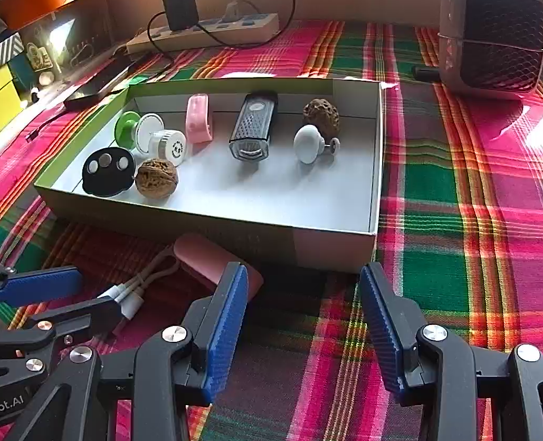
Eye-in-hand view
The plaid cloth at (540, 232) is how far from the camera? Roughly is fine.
Around 6 in
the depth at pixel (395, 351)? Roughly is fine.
Around 3 in
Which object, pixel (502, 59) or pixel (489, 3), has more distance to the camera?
Pixel (502, 59)
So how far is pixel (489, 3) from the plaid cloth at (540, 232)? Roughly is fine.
Around 8 in
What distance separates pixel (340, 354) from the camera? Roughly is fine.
Around 5 in
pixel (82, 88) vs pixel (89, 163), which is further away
Pixel (82, 88)
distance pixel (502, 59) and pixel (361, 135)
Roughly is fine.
Around 6 in
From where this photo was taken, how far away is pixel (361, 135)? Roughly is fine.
Around 9 in
